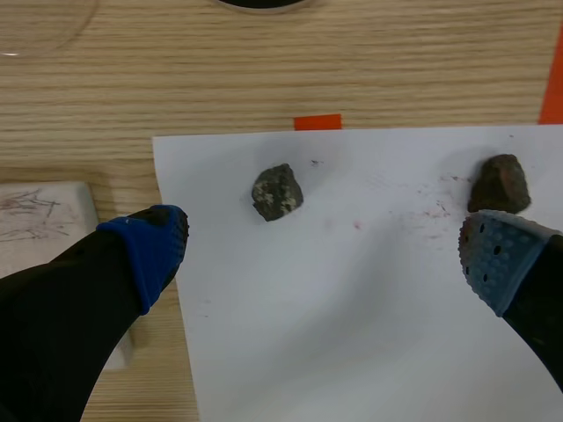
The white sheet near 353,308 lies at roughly 181 mm from the camera.
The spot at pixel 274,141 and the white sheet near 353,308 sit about 95 mm from each other.
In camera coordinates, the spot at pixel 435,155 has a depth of 151 mm.
